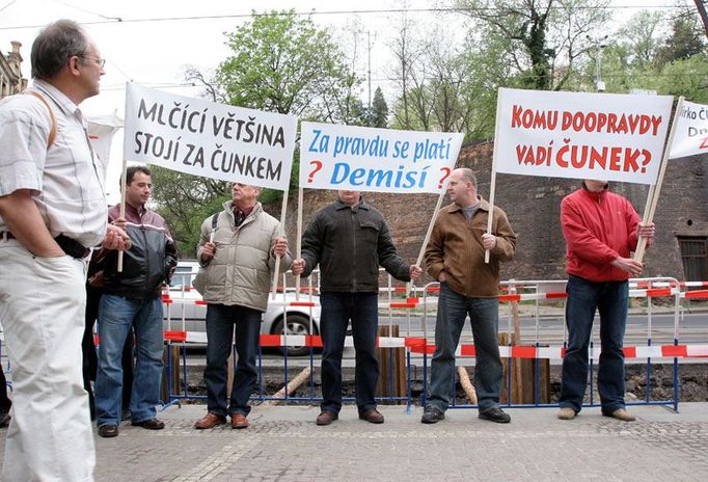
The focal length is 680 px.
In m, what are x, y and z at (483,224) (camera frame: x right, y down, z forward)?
(1.15, -0.14, 6.09)

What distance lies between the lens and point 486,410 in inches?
234

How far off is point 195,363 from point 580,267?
6.18m

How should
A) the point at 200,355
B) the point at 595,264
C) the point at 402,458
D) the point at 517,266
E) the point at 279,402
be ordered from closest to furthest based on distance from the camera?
the point at 402,458 → the point at 595,264 → the point at 279,402 → the point at 200,355 → the point at 517,266

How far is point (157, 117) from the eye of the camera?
19.0 feet

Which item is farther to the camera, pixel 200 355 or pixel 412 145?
pixel 200 355

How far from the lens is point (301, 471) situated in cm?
438

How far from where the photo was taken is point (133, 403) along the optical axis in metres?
5.83

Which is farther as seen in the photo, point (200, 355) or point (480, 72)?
point (480, 72)

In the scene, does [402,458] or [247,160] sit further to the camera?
[247,160]

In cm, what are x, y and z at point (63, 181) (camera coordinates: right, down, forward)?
(-127, -26, 299)

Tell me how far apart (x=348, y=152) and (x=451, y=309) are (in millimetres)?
1683

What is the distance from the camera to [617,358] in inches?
236

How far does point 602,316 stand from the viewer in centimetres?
602

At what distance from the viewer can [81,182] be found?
10.00ft

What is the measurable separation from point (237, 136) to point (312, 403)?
2917 mm

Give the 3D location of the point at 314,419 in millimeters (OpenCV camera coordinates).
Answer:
(-357, 1589, 6105)

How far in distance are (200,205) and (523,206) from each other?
28.9m

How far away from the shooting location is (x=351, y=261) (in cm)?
600

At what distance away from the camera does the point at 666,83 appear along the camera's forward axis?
3847 centimetres

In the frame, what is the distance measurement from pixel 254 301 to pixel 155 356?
1.00 meters

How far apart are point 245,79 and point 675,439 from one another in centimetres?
3763

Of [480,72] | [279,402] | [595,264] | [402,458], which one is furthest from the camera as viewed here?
[480,72]
